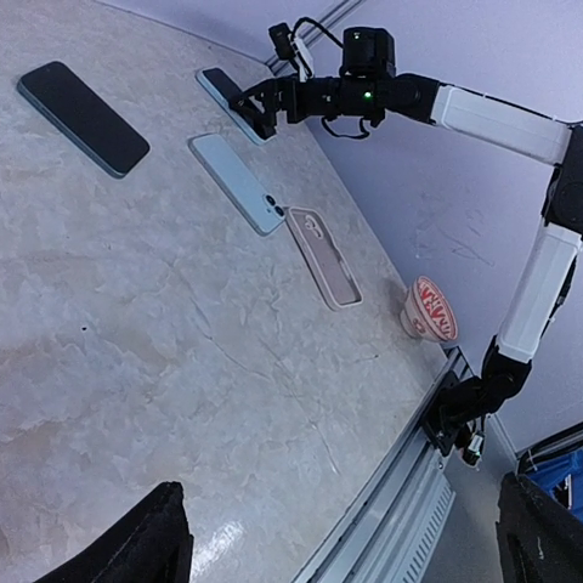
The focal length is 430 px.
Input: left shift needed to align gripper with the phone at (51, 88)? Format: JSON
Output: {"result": true}
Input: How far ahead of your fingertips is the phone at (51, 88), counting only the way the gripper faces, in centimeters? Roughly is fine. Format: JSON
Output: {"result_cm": 30}
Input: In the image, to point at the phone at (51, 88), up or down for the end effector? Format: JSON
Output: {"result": "up"}
